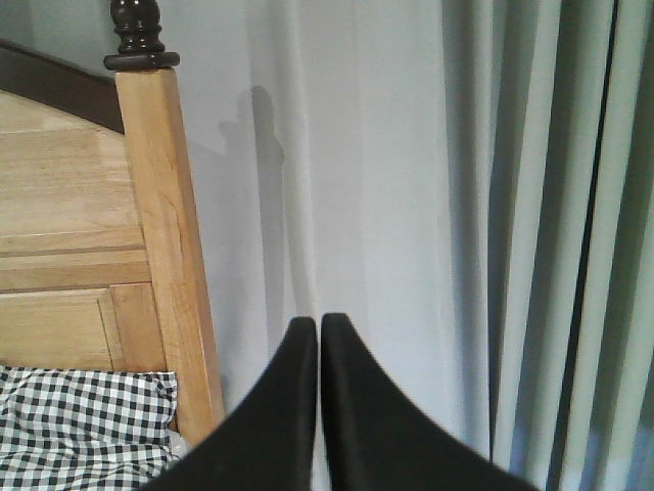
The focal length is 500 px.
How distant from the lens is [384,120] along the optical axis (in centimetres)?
78.9

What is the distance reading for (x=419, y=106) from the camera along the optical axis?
0.776 metres

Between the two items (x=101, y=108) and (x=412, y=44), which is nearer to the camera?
(x=101, y=108)

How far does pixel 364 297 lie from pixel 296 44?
0.414 metres

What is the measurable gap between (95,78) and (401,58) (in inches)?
16.96

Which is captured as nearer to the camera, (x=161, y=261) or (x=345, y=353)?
(x=345, y=353)

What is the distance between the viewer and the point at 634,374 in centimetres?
99.6

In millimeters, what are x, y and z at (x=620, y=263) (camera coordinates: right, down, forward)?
(580, 74, 978)

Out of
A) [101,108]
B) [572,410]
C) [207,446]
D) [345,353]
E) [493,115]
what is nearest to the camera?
[207,446]

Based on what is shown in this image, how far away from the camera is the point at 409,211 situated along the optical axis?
0.816 metres

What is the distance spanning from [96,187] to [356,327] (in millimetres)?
460

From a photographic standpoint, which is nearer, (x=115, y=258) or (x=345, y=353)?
(x=345, y=353)

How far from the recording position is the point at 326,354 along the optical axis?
0.331 feet

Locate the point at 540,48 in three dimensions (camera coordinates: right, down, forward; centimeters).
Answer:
(32.2, -25.5, 73.9)

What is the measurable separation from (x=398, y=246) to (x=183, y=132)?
1.243 feet

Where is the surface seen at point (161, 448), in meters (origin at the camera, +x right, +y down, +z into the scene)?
(-0.226, 0.326, 0.744)

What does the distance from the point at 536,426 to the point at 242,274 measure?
0.685 meters

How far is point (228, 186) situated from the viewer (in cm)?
84.7

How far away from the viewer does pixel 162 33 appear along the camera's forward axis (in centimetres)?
78.5

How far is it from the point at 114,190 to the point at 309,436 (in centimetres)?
69.8

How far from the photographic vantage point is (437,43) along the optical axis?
74.6 centimetres

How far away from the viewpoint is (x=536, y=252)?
969mm

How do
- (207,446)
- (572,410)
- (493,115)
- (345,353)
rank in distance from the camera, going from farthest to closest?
(572,410) → (493,115) → (345,353) → (207,446)
